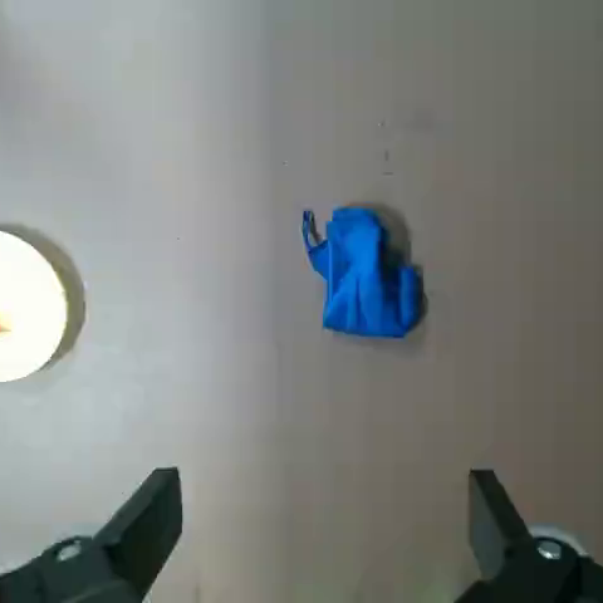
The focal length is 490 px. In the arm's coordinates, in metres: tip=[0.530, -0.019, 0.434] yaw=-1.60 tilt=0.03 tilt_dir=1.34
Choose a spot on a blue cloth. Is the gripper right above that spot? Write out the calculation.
Blue cloth: at (373, 292)
Going straight down, the gripper lands at: (360, 313)
Gap right in the picture ≈ 0.015 m
Gap up in the picture ≈ 0.025 m
Picture right, in the arm's axes = (cos(yaw), sin(yaw)) = (cos(-1.60), sin(-1.60)) = (-0.029, -1.000)
Picture up, in the arm's axes = (-sin(yaw), cos(yaw)) = (1.000, -0.029)
Move = gap right * picture right + gap up * picture up = 0.015 * (-0.029, -1.000) + 0.025 * (1.000, -0.029) = (0.025, -0.016) m
New position = tip + move = (0.530, -0.019) + (0.025, -0.016) = (0.555, -0.035) m
Length of the move = sqrt(0.025^2 + (-0.016)^2) = 0.030 m
Lined up (within 0.02 m)? 0.030 >= 0.02, so no
